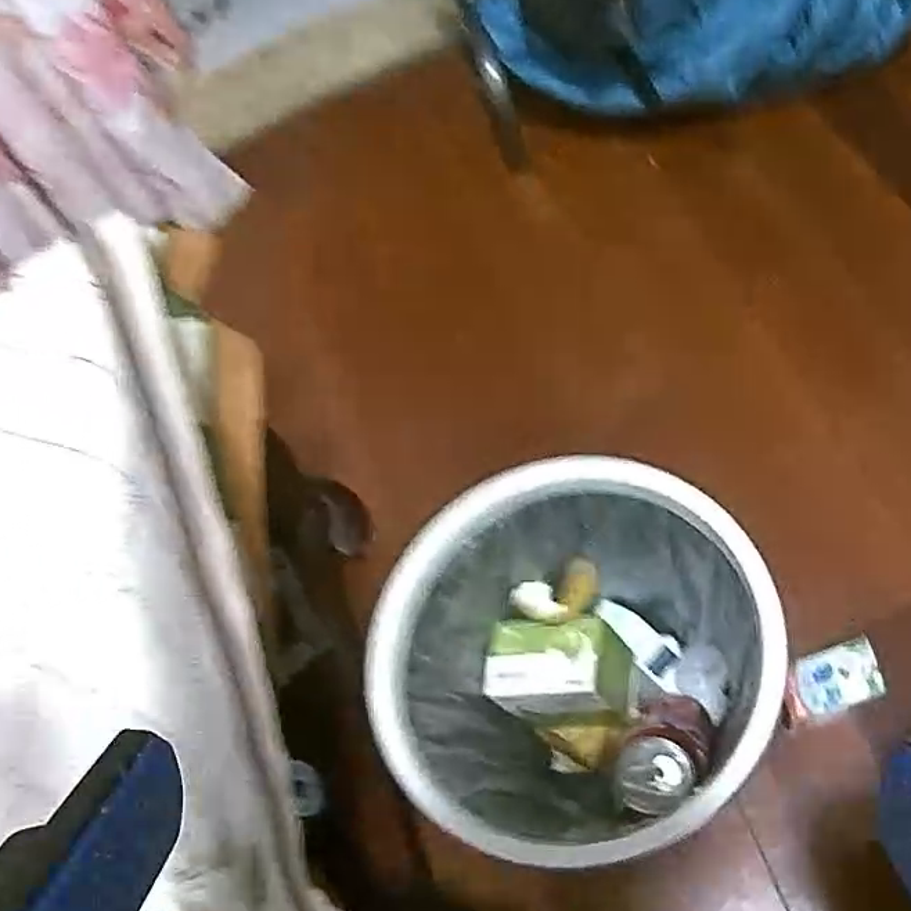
**Give your best guess for how wide the white round bin @ x=468, y=764 is.**
245 mm

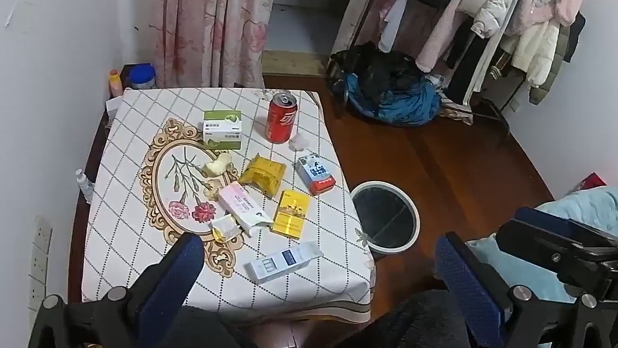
**Give your best guess for how wide the red soda can @ x=283, y=107 is.**
60 mm

